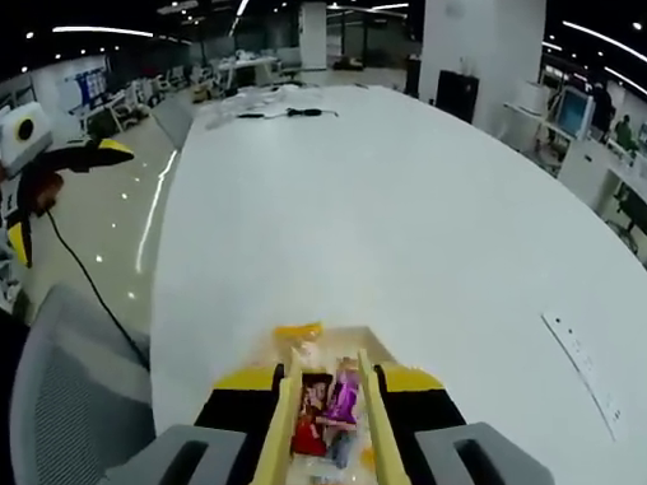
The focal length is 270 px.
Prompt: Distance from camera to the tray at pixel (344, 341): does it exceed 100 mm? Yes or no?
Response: Yes.

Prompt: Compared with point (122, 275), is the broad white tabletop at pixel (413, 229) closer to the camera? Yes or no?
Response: Yes.

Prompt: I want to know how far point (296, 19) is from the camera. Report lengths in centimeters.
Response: ~444.2 cm.

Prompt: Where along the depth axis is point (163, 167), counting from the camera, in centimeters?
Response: ~294.4 cm.

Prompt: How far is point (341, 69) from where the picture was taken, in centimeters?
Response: ~532.2 cm.

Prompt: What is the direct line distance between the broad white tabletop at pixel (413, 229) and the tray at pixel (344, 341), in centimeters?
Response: ~26.4 cm.

